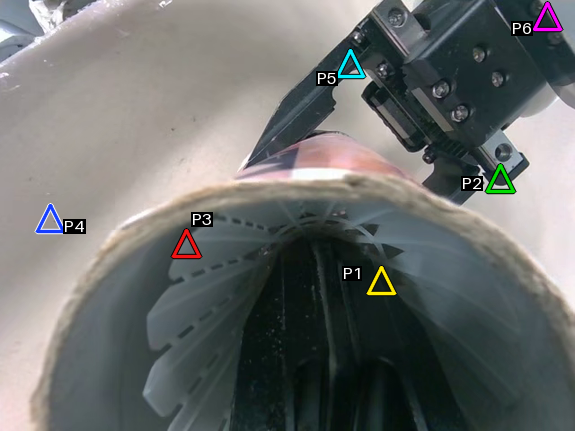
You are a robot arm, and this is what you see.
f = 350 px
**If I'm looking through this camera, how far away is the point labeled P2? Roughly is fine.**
5 inches

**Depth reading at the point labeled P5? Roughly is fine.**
4 inches

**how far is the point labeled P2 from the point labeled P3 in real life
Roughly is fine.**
4 inches

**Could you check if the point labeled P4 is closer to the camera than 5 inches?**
No

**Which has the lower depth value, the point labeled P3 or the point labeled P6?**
The point labeled P3

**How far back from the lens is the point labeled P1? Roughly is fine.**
3 inches

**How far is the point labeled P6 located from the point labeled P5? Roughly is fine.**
2 inches

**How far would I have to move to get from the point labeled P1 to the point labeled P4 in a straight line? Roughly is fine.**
6 inches

